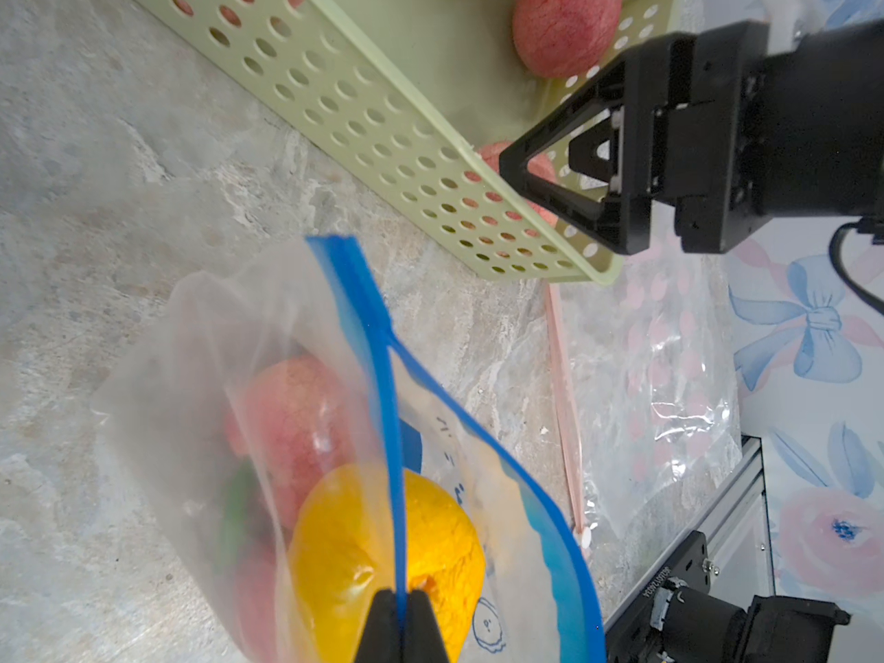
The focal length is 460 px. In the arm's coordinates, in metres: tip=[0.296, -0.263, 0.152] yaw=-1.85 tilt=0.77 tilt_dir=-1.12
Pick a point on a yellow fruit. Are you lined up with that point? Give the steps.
Yellow fruit: at (350, 577)
Spot straight below the gripper: (222, 472)
Error right in the picture: about 0.003 m
Error up in the picture: about -0.005 m
Picture right, in the arm's axes = (cos(yaw), sin(yaw)) = (cos(-1.85), sin(-1.85)) = (-0.276, -0.961)
Picture up, in the arm's axes = (-sin(yaw), cos(yaw)) = (0.961, -0.276)
Move = error right * picture right + error up * picture up = 0.003 * (-0.276, -0.961) + (-0.005) * (0.961, -0.276) = (-0.006, -0.002) m
New position = tip + move = (0.296, -0.263) + (-0.006, -0.002) = (0.290, -0.265) m
Length of the move = sqrt((-0.006)^2 + (-0.002)^2) = 0.006 m
Lined up (within 0.02 m)? 0.006 < 0.02, so yes
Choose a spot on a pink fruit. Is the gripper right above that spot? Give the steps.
Pink fruit: at (570, 0)
Spot straight below the gripper: (222, 472)
Error right in the picture: about 0.180 m
Error up in the picture: about 0.242 m
Picture right, in the arm's axes = (cos(yaw), sin(yaw)) = (cos(-1.85), sin(-1.85)) = (-0.276, -0.961)
Picture up, in the arm's axes = (-sin(yaw), cos(yaw)) = (0.961, -0.276)
Move = error right * picture right + error up * picture up = 0.180 * (-0.276, -0.961) + 0.242 * (0.961, -0.276) = (0.183, -0.240) m
New position = tip + move = (0.296, -0.263) + (0.183, -0.240) = (0.479, -0.503) m
Length of the move = sqrt(0.183^2 + (-0.240)^2) = 0.302 m
Lined up (within 0.02 m)? 0.302 >= 0.02, so no
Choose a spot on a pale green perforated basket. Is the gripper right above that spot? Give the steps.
Pale green perforated basket: at (309, 42)
Spot straight below the gripper: (222, 472)
Error right in the picture: about 0.012 m
Error up in the picture: about 0.152 m
Picture right, in the arm's axes = (cos(yaw), sin(yaw)) = (cos(-1.85), sin(-1.85)) = (-0.276, -0.961)
Picture up, in the arm's axes = (-sin(yaw), cos(yaw)) = (0.961, -0.276)
Move = error right * picture right + error up * picture up = 0.012 * (-0.276, -0.961) + 0.152 * (0.961, -0.276) = (0.143, -0.053) m
New position = tip + move = (0.296, -0.263) + (0.143, -0.053) = (0.439, -0.316) m
Length of the move = sqrt(0.143^2 + (-0.053)^2) = 0.153 m
Lined up (within 0.02 m)? 0.153 >= 0.02, so no
